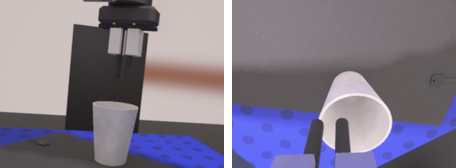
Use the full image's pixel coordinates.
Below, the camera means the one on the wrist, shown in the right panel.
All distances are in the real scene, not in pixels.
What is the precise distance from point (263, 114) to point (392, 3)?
292 millimetres

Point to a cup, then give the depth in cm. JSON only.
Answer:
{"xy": [357, 112], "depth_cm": 27.6}

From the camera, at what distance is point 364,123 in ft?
0.821

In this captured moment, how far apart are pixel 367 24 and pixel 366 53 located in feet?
0.145

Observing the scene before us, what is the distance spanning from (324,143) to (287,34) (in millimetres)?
225

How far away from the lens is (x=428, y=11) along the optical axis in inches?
9.86

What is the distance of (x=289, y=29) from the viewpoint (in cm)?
25.4

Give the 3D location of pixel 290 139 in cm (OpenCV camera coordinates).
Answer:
(-11.0, 11.3, 34.2)

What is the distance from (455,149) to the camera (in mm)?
1587

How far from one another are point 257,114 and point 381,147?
259 mm

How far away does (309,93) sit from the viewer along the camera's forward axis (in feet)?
0.980

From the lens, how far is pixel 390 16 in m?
0.252

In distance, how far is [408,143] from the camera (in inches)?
14.05

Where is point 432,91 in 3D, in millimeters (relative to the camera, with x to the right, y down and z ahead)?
(161, 13, 305)

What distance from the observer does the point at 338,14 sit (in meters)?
0.248
